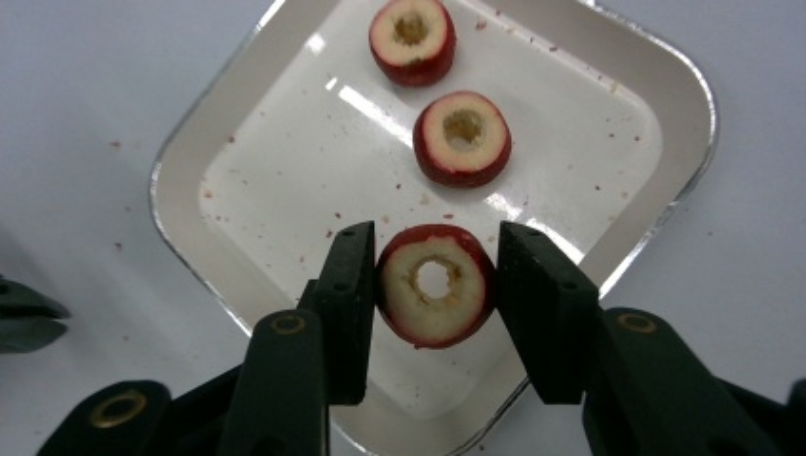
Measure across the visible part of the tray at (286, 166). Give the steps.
Real span ≈ 18.7 cm
Edge pixels: (152, 178), (715, 115)
Span in the image = √((715 − 152)² + (178 − 115)²) = 567 px
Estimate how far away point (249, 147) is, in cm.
16.6
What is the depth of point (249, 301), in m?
0.15
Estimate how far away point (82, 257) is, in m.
0.18
